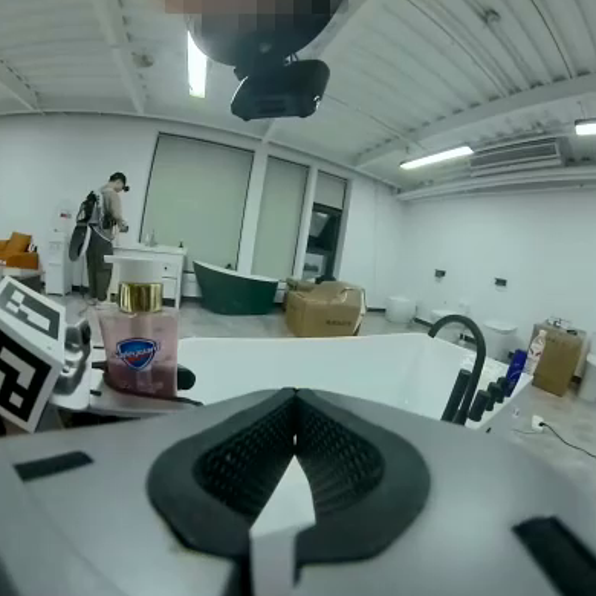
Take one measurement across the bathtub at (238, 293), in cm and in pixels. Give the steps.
True size ≈ 114.5 cm
Edge pixels: (197, 284), (274, 302)
Size in pixels = sqrt((274 - 197)^2 + (302 - 284)^2) = 79 px
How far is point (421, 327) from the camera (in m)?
3.86
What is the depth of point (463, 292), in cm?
341.4
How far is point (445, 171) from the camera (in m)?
3.42
